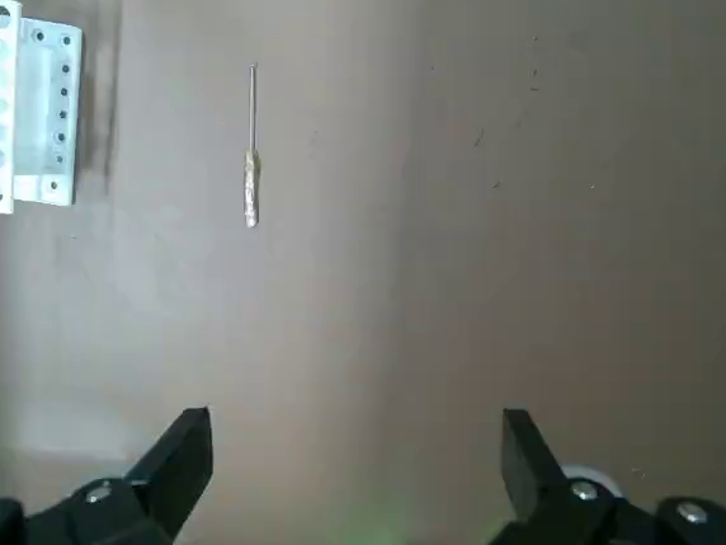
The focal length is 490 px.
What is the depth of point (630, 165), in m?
0.566
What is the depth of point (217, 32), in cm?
57.8
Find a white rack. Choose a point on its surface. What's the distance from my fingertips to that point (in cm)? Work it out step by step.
Where the fingertips would meet: pixel (360, 414), depth ≈ 15.6 cm
White rack: pixel (9, 160), depth ≈ 51.0 cm
Forward = object depth - fingertip depth = 51.0 - 15.6 = 35.4 cm
Right of the fingertips ≈ -38.7 cm
Down from the fingertips ≈ -14.0 cm
Straight-line distance = sqrt(forward^2 + right^2 + down^2) = sqrt(35.4^2 + (-38.7)^2 + (-14.0)^2) = 54.3 cm
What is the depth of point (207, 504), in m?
0.669
